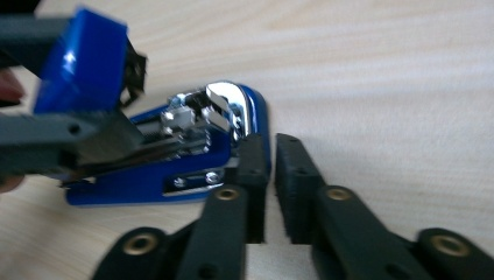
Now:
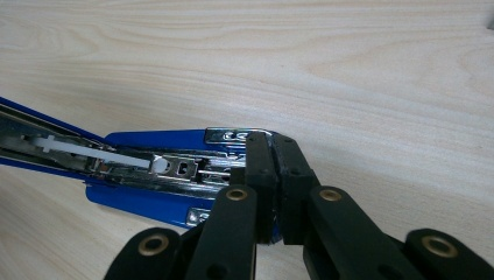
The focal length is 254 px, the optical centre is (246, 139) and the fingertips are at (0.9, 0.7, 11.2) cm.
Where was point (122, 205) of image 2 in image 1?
[104, 200]
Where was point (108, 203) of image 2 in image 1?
[91, 202]
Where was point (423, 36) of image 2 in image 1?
out of view
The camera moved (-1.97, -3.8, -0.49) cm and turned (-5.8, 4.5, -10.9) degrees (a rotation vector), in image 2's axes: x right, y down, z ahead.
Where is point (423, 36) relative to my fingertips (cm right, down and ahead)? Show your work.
Same point in image 1: out of view, so can't triangulate
Depth by eye ≈ 13.7 cm
Right of the camera = (x - centre x) * depth / focal length = (423 - 246) * 13.7 / 254 = 9.5 cm
Down from the camera = (y - centre y) * depth / focal length = (36 - 139) * 13.7 / 254 = -5.6 cm
Offset = (right, down, depth) - fingertips = (9.5, -5.6, 13.7) - (0.9, 0.7, 11.2) = (8.6, -6.3, 2.5) cm
Between the fingers? no
